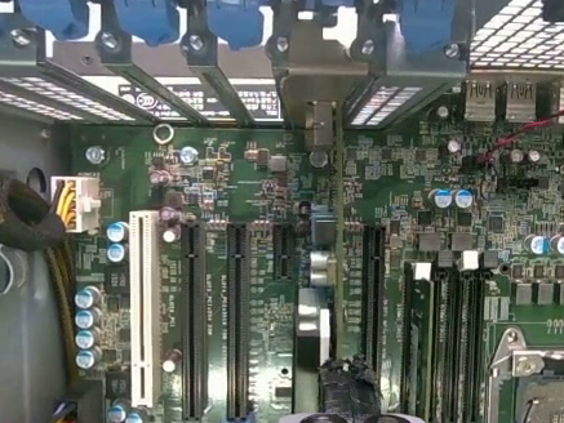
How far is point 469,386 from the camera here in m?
0.23

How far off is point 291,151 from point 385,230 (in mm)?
56

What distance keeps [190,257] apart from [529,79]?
164 mm

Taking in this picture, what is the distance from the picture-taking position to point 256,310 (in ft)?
0.77

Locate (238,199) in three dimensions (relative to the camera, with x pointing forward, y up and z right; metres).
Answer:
(0.233, 0.005, -0.019)

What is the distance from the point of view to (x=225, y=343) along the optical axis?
0.772ft

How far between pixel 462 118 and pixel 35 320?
0.666 ft

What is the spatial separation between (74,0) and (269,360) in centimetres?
17.1

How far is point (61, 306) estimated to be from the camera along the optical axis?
0.765ft

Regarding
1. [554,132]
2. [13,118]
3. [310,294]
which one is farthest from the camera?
[554,132]

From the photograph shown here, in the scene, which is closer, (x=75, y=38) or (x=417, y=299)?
(x=75, y=38)

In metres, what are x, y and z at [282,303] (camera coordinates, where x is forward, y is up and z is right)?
(0.234, -0.043, 0.000)

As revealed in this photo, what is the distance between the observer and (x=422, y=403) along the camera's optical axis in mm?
231

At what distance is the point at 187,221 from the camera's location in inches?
9.18

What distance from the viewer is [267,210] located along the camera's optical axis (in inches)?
9.16

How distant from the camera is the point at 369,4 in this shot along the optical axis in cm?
12.0

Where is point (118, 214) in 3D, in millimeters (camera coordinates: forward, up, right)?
(234, -2, -73)

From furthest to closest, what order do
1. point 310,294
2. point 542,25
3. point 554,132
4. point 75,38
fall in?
point 554,132 > point 310,294 > point 542,25 > point 75,38

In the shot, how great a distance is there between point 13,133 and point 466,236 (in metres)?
0.19

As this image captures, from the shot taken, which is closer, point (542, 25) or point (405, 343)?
point (542, 25)

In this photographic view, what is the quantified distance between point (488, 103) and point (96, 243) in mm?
183

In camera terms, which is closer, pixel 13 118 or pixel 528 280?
pixel 13 118

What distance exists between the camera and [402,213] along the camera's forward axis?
0.23m
